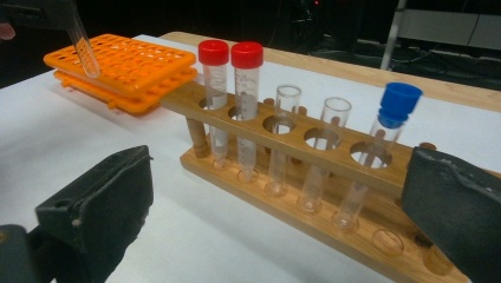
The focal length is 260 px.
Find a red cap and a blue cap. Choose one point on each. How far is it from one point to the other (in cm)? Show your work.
Red cap: pixel (246, 50), depth: about 15.8 cm
Blue cap: pixel (402, 93), depth: about 11.9 cm
Offset across the image: about 8.1 cm
Depth offset = 15.8 - 11.9 = 3.9 cm
Total distance = sqrt(offset across the image^2 + depth offset^2) = sqrt(8.1^2 + 3.9^2) = 9.0 cm
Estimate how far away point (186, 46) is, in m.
0.539
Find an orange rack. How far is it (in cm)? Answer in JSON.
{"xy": [147, 68], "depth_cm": 35.5}
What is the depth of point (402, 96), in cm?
11.8
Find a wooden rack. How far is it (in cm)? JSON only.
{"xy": [383, 244], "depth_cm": 17.8}
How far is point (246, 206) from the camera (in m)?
0.228
